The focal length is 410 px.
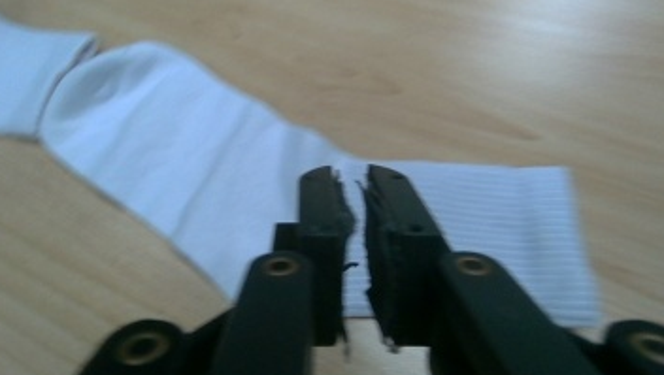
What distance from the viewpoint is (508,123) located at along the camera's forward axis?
211mm

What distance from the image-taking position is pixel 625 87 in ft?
0.72

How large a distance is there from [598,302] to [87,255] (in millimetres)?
220

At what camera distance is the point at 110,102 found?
0.21 m

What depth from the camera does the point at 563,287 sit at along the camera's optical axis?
0.577ft

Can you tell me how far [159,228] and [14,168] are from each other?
0.09m

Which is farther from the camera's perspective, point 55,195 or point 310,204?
point 55,195

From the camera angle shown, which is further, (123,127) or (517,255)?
(123,127)

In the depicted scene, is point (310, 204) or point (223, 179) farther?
point (223, 179)

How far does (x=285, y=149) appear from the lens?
20.4 centimetres

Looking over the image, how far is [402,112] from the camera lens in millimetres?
213

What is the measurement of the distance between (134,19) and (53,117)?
79 mm

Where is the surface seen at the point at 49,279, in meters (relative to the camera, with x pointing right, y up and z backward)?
(-0.124, -0.041, -0.175)

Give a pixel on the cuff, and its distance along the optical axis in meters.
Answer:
(500, 225), 0.187 meters

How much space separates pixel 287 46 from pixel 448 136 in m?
0.10

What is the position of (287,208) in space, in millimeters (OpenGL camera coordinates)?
(-21, -9, -190)

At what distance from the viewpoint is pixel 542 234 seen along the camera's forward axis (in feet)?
0.61

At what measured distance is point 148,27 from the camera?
240 millimetres
